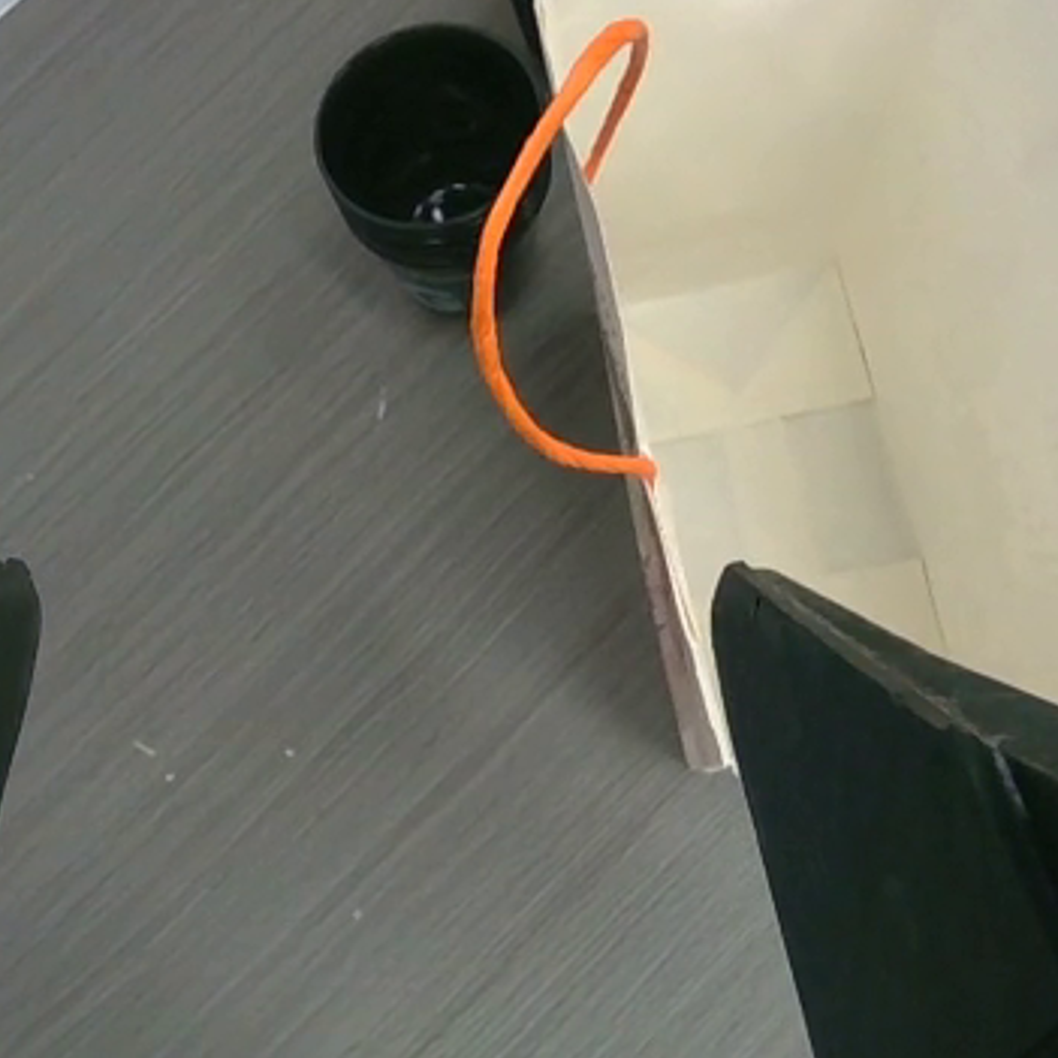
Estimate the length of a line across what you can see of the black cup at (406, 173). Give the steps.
Actual size ≈ 9.4 cm
Edges: (377, 255), (458, 28)
Size in the image = √((458 - 377)² + (255 - 28)²) = 241 px
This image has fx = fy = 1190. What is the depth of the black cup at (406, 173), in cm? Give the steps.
Distance from the camera = focal length · actual size / size in the image = 1190 · 9.4 / 241 = 46.4 cm
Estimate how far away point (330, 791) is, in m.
0.512
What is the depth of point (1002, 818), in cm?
8.1
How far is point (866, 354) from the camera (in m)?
0.520
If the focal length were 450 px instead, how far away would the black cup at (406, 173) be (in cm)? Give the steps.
Distance from the camera = focal length · actual size / size in the image = 450 · 9.4 / 241 = 17.6 cm
